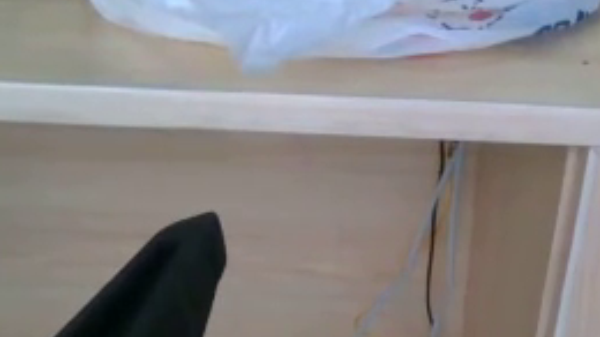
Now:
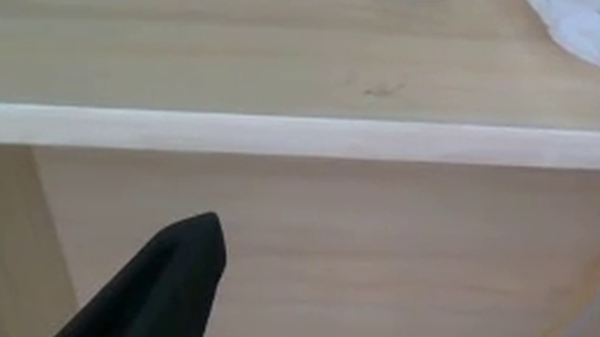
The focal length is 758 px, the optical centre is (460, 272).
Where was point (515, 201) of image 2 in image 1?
[312, 183]
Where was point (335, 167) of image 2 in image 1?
[128, 146]
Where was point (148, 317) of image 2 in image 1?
on the gripper
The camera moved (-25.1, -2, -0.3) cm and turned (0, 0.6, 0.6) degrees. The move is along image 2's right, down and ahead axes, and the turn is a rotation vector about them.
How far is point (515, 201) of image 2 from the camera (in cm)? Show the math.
Match in image 1: (312, 183)
Lens distortion: small
With the camera's turn undone = (312, 183) rotated by (0, -0.6, -0.6) degrees = (303, 184)
Disparity in x = 303 − 515 = -212 px
Pixels from centre = 303 − 460 = -157 px
Depth = (focal length × move right − pixels from centre × move ahead) ÷ disparity = (758 × (-25.1) − (-157) × (-0.3)) ÷ (-212) = (-19025.8 − 47.1) ÷ (-212) = -19072.9 ÷ (-212) = 90.0 cm
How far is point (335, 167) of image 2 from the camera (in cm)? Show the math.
Match in image 1: (128, 146)
Lens distortion: small
With the camera's turn undone = (128, 146) rotated by (0, -0.6, -0.6) degrees = (117, 149)
Disparity in x = 117 − 335 = -218 px
Pixels from centre = 117 − 460 = -343 px
Depth = (focal length × move right − pixels from centre × move ahead) ÷ disparity = (758 × (-25.1) − (-343) × (-0.3)) ÷ (-218) = (-19025.8 − 102.9) ÷ (-218) = -19128.7 ÷ (-218) = 87.7 cm
